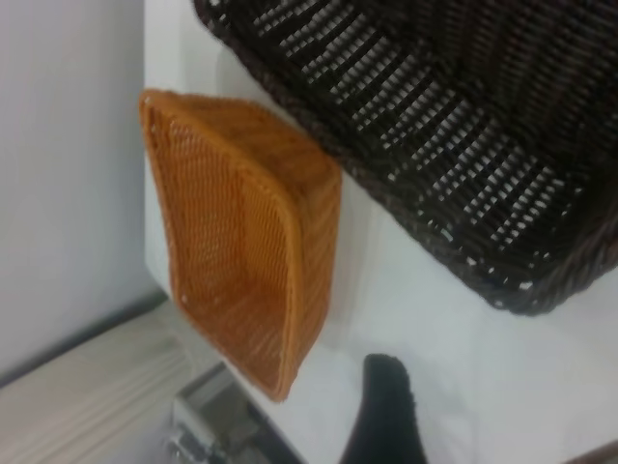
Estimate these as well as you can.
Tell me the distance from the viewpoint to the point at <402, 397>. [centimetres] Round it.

11 centimeters.

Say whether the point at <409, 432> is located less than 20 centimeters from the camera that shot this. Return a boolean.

True

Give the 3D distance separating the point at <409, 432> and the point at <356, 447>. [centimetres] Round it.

1 centimeter.

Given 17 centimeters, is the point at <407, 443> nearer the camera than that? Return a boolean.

True

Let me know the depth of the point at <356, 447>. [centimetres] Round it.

9 centimeters.

